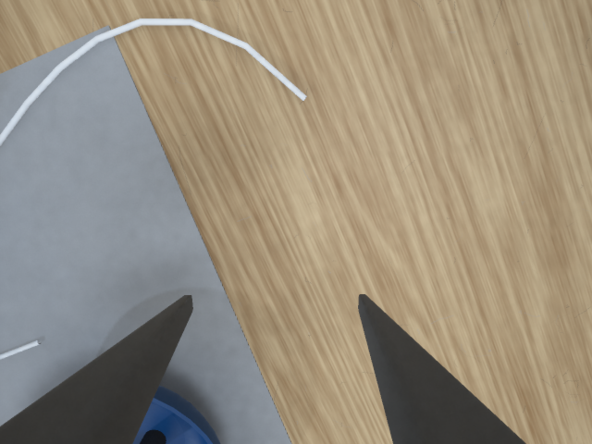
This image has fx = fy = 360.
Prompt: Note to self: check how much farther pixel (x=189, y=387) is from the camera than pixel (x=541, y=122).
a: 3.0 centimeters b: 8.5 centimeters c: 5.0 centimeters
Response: c

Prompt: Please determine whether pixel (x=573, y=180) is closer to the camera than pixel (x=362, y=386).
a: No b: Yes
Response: b

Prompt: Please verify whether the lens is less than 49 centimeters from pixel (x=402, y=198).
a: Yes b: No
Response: a

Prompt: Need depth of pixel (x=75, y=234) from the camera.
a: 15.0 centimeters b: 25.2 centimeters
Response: b

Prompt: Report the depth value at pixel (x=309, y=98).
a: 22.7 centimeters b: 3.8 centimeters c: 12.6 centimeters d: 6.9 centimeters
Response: a

